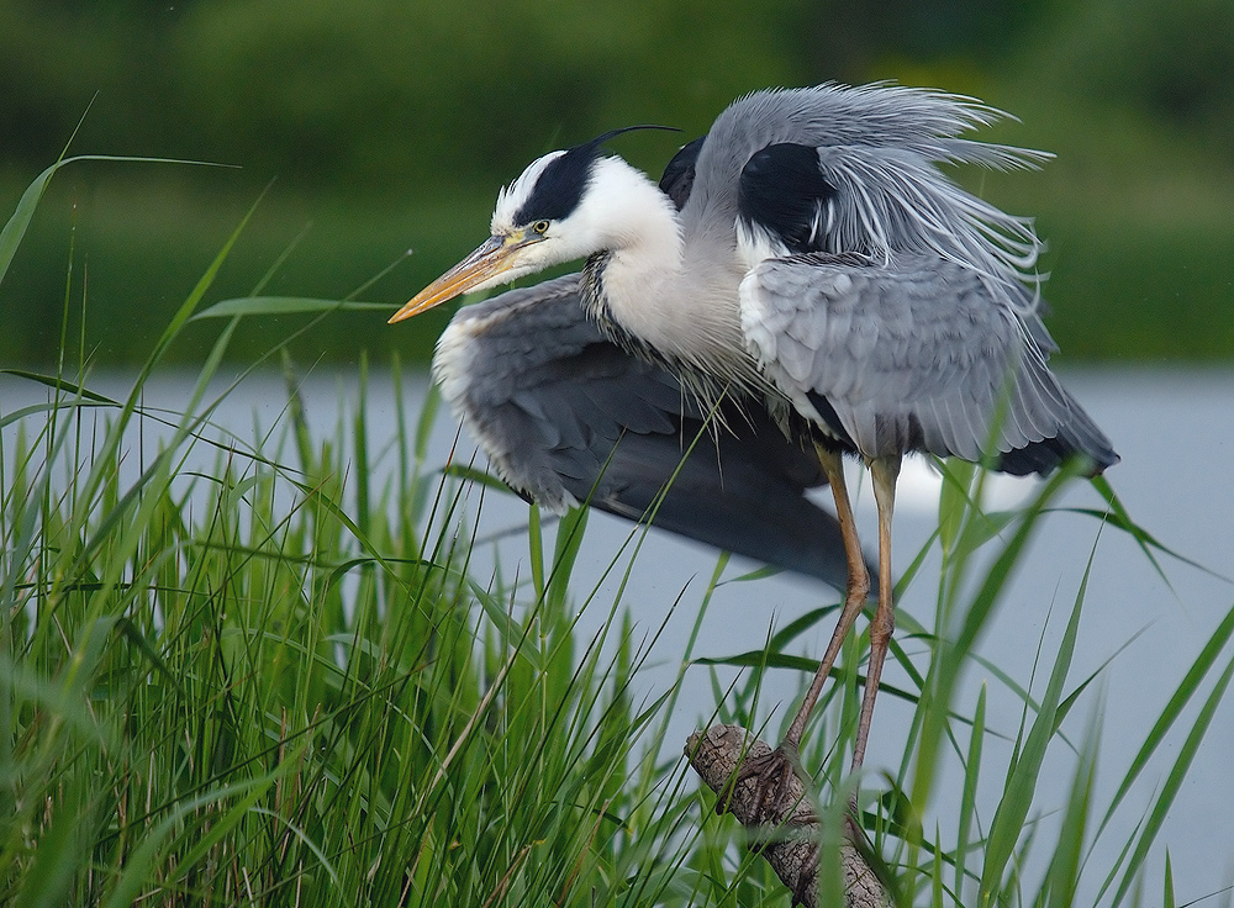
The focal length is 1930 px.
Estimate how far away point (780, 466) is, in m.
1.724
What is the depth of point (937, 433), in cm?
156.8
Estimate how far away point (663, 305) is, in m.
1.608
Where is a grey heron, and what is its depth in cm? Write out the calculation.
Location: (816, 296)
Opposite edges: (549, 153), (1117, 459)
Span in pixels = √((1117 - 549)² + (459 - 153)²) = 645 px
Physical span ≈ 53.0 cm
Distance = focal length × physical span / span in pixels = 1930 × 53.0 / 645 = 158.6 cm
